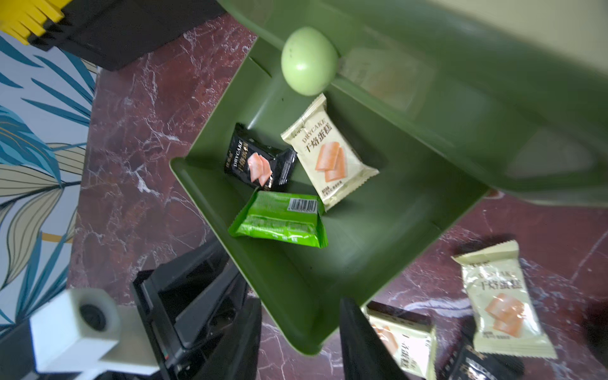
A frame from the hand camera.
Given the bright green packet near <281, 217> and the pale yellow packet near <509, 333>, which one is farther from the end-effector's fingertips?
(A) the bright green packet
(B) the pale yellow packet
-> B
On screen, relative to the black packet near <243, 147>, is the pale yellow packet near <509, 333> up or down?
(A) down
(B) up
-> A
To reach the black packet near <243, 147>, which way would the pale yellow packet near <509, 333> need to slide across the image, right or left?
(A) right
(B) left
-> B
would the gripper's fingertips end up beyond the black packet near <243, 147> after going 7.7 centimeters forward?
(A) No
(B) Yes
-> A
